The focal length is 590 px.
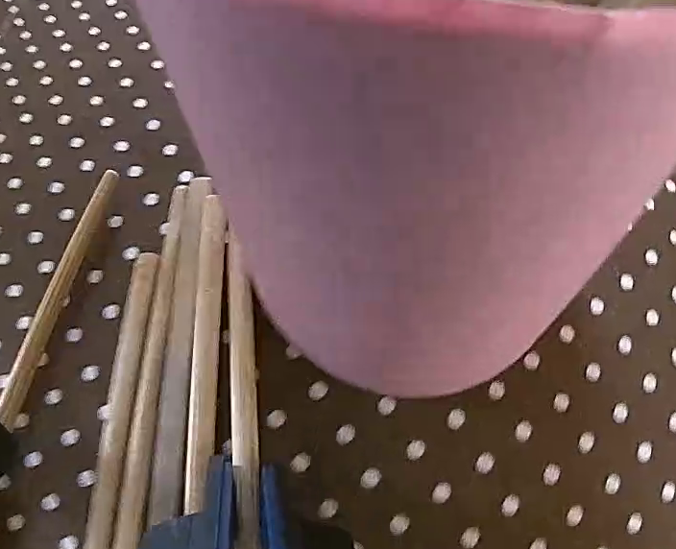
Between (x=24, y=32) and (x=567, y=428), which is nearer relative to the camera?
(x=567, y=428)

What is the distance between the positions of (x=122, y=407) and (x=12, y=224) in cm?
6.0

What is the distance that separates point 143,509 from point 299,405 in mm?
39

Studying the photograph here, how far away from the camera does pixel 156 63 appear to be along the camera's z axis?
0.521ft

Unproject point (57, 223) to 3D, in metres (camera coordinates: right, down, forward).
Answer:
(-0.069, -0.014, 0.136)

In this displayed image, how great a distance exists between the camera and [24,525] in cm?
10.5

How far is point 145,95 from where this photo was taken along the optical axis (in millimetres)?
153

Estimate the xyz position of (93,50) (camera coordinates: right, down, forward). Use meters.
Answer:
(-0.073, -0.072, 0.163)

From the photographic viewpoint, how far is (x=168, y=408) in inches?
4.68

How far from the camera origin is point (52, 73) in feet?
0.526

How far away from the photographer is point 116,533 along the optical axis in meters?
0.104

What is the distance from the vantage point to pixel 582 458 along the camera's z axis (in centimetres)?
11.0

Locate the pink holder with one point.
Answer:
[437, 165]

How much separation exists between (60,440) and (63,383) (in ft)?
0.042

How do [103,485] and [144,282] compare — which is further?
[144,282]

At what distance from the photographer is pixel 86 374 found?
0.395 ft

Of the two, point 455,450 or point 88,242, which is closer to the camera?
point 455,450

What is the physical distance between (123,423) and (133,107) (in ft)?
0.285
